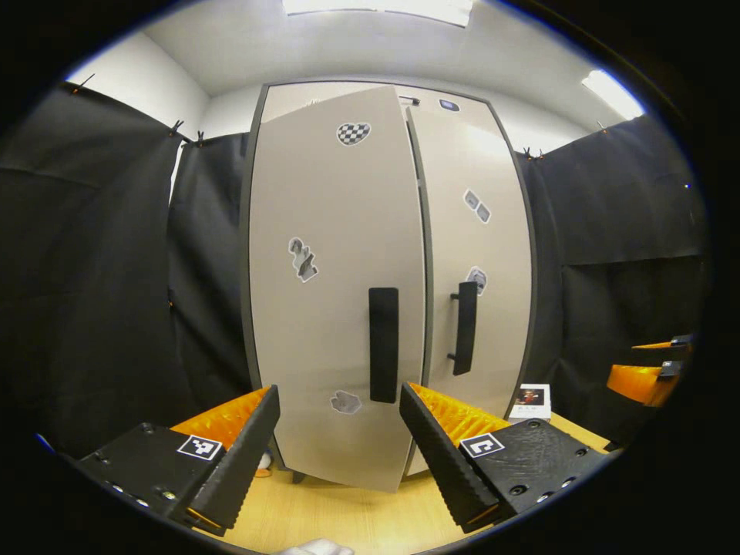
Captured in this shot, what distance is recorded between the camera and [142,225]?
572 mm

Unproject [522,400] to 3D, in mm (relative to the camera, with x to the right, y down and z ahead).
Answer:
(504, 439, 588)

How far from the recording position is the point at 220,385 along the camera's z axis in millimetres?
804

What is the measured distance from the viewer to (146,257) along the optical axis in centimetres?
60.5

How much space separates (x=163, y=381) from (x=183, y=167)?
3.328 feet

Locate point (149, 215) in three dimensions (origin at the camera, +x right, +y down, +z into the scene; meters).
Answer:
(-0.793, -0.266, 0.599)

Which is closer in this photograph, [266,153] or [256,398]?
[256,398]

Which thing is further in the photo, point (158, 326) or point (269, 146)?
point (158, 326)

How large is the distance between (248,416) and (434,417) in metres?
0.094

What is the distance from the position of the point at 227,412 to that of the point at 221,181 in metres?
1.037

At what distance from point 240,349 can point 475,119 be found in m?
1.122

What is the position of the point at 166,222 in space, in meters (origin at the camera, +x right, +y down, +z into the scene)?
(-0.789, -0.255, 0.703)

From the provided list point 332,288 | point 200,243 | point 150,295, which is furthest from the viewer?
point 200,243

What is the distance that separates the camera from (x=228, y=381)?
819 mm

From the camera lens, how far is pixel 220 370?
2.651ft

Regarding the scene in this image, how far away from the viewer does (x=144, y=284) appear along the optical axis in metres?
0.591

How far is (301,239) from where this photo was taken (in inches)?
12.00

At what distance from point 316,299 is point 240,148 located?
974 mm

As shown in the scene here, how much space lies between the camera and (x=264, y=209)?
1.066 ft

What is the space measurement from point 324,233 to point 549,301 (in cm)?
117.9

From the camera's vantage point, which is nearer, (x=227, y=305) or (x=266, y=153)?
(x=266, y=153)

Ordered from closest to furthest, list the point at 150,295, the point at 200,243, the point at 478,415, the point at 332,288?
the point at 478,415
the point at 332,288
the point at 150,295
the point at 200,243

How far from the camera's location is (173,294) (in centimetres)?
73.9
